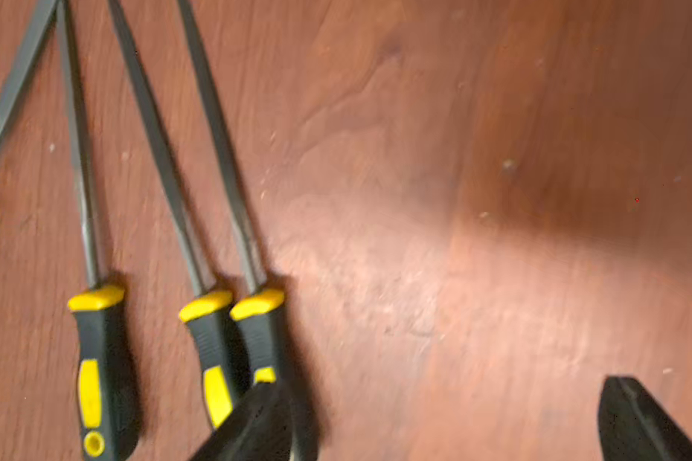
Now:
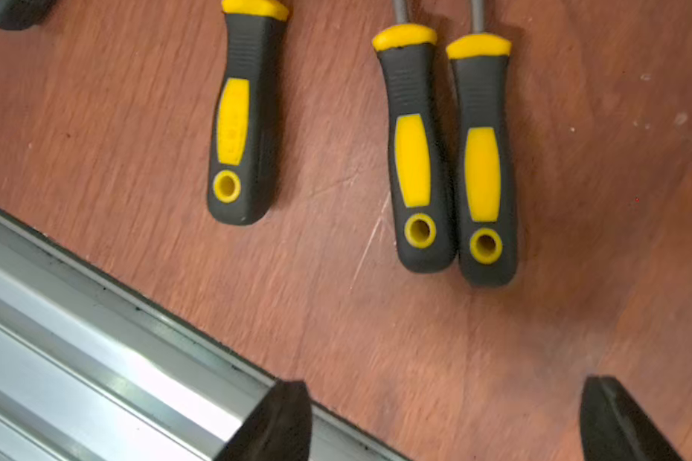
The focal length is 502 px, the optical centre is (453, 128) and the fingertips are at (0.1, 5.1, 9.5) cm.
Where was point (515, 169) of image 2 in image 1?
[308, 381]
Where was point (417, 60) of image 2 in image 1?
[213, 323]
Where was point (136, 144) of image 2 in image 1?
[34, 406]
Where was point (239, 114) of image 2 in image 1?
[93, 387]
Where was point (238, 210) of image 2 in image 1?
[106, 459]
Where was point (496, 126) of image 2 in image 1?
[275, 364]
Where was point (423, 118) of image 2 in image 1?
[222, 368]
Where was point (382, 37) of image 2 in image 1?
[186, 311]
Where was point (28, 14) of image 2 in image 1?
out of view
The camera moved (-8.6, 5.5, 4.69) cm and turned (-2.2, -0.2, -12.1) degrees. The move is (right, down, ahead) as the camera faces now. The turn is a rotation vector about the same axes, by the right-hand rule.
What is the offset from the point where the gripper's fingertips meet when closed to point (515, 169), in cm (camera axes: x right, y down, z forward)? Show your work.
In image 1: (308, 381)
Lens distortion: small
Corrected for the turn = (308, 381) rotated by (2.2, 0.2, 12.1) degrees = (265, 322)
Disparity in x = 265 − 515 = -250 px
Pixels from centre = 265 − 453 = -188 px
Depth = (focal length × move right − pixels from centre × move ahead) / disparity = (502 × (-8.6) − (-188) × 4.69) / (-250) = (-4317.2 − (-881.72)) / (-250) = -3435.48 / (-250) = 13.7 cm
Right of the camera = (x − centre x) × depth / focal length = (515 − 453) × 13.7 / 502 = 1.7 cm
Down from the camera = (y − centre y) × depth / focal length = (169 − 128) × 13.7 / 502 = 1.1 cm
From the fingertips = (right, down, depth) − fingertips = (1.7, 1.1, 13.7) − (0.1, 5.1, 9.5) = (1.6, -4.0, 4.2) cm
Is that point where the fingertips would close? no
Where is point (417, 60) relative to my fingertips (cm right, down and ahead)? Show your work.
In image 1: (213, 323)
Lens distortion: small
Corrected for the turn = (213, 323) rotated by (2.2, 0.2, 12.1) degrees = (185, 248)
Disparity in x = 185 − 417 = -232 px
Pixels from centre = 185 − 453 = -268 px
Depth = (focal length × move right − pixels from centre × move ahead) / disparity = (502 × (-8.6) − (-268) × 4.69) / (-232) = (-4317.2 − (-1256.92)) / (-232) = -3060.28 / (-232) = 13.2 cm
Right of the camera = (x − centre x) × depth / focal length = (417 − 453) × 13.2 / 502 = -0.9 cm
Down from the camera = (y − centre y) × depth / focal length = (60 − 128) × 13.2 / 502 = -1.8 cm
From the fingertips = (right, down, depth) − fingertips = (-0.9, -1.8, 13.2) − (0.1, 5.1, 9.5) = (-1.0, -6.9, 3.7) cm
Is that point where the fingertips would close? no
